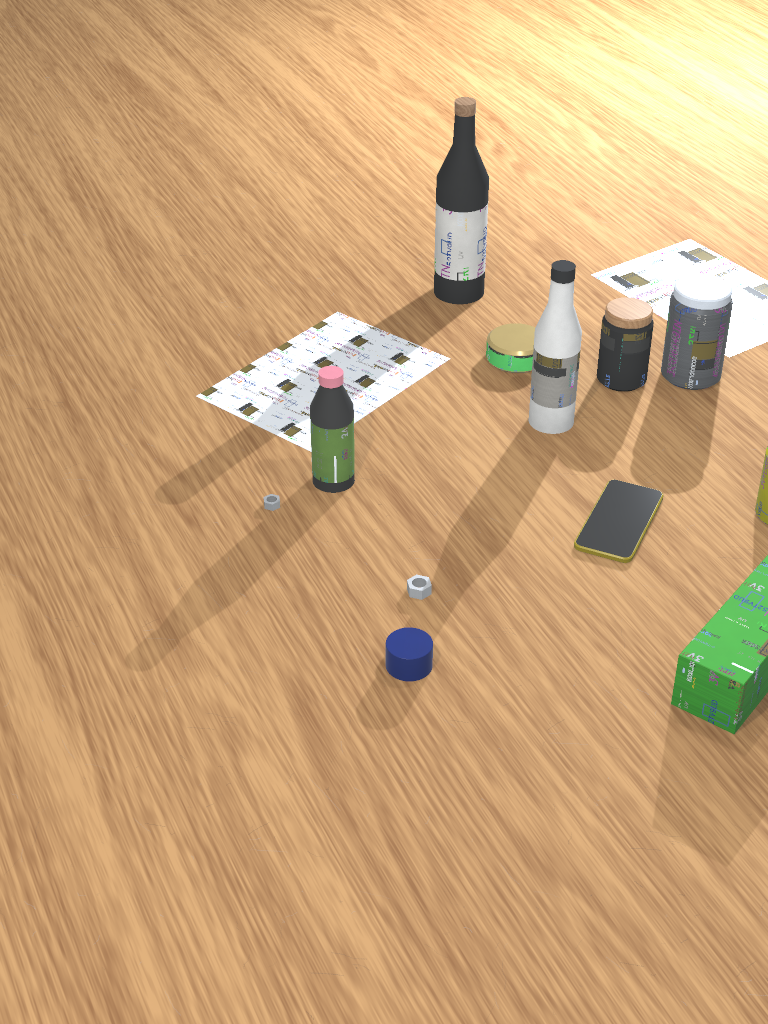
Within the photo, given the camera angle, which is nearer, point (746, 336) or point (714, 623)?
point (714, 623)

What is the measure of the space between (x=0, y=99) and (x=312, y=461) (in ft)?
4.599

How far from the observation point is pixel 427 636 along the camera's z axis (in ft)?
5.321

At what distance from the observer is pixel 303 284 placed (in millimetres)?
2309

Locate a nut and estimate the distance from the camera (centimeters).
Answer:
(419, 587), 171.6 centimeters

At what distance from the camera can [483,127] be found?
9.130 feet

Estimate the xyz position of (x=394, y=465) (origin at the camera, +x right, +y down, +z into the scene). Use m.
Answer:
(0.013, -0.059, 1.930)

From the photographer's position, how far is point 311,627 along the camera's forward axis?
1.683 metres

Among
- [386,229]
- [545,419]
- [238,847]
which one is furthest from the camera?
[386,229]

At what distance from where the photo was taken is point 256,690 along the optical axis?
5.258ft

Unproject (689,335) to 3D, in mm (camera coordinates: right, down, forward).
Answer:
(408, -236, 2018)

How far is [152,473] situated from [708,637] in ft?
2.437

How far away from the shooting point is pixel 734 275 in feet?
7.648

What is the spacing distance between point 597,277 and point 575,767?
40.48 inches

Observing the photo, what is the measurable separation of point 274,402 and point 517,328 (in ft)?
1.199

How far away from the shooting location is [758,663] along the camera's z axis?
1.532 m

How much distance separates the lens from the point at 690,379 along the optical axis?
2.056 metres
